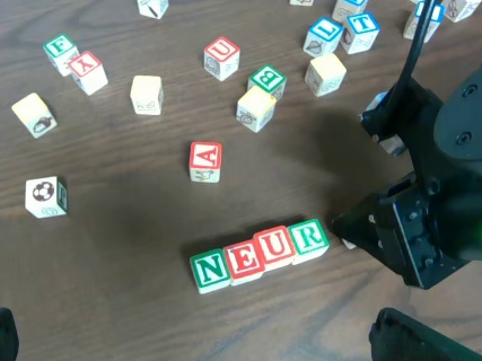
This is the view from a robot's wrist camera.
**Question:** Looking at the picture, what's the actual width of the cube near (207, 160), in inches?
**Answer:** 1.2 inches.

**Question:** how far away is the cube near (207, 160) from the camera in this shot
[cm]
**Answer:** 35.6 centimetres.

